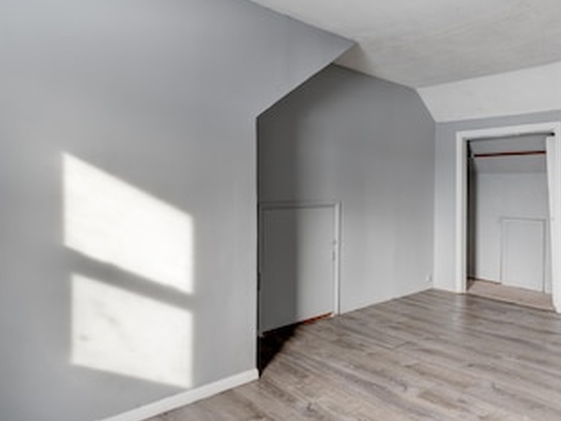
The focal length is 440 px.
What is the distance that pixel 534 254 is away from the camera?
4.67 meters

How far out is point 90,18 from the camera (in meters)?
2.45

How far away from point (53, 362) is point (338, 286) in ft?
8.01

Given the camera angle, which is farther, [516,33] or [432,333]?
[432,333]

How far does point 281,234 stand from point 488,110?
2570mm

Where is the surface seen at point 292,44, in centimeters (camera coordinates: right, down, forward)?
(12, -115, 305)

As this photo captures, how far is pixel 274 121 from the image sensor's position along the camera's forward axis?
3803 mm

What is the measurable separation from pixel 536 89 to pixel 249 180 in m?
2.89

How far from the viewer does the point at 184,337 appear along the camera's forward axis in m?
2.79

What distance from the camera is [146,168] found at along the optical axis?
2626 mm

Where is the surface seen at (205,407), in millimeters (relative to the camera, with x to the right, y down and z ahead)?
(-365, 1110, 2738)

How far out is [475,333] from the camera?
3473 mm

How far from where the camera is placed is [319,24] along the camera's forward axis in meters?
3.11

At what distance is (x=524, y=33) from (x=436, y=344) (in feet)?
8.12

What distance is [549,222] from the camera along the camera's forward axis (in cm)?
452

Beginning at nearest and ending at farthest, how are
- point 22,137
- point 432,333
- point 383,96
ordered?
point 22,137 < point 432,333 < point 383,96

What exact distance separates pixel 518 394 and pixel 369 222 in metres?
2.33

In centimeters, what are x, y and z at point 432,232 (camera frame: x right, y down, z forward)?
(185, 27, 500)

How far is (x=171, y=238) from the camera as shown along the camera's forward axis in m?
2.71

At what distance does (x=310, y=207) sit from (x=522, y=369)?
2191 mm

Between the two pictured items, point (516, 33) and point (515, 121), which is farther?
point (515, 121)

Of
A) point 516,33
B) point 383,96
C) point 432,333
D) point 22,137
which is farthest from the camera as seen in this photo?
point 383,96
